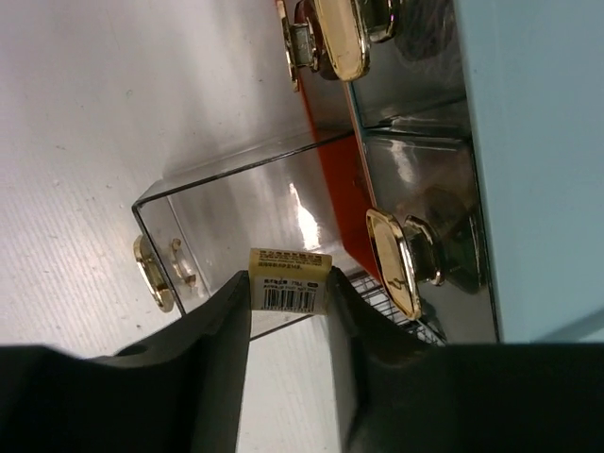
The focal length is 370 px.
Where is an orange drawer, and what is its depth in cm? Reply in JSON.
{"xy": [340, 180], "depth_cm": 22.5}
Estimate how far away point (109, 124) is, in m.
0.194
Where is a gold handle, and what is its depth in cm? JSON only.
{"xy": [152, 274], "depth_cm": 17.1}
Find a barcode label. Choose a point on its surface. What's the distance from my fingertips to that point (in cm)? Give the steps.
Where the fingertips would meet: at (290, 277), depth ≈ 14.9 cm
Barcode label: at (288, 269), depth ≈ 14.0 cm
Forward = object depth - fingertip depth = 14.0 - 14.9 = -0.9 cm
Right of the fingertips ≈ -0.1 cm
Down from the fingertips ≈ -0.4 cm
Total distance = √(forward² + right² + down²) = √((-0.9)² + (-0.1)² + (-0.4)²) = 1.0 cm
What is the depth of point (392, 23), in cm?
9.5
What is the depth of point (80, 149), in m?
0.193
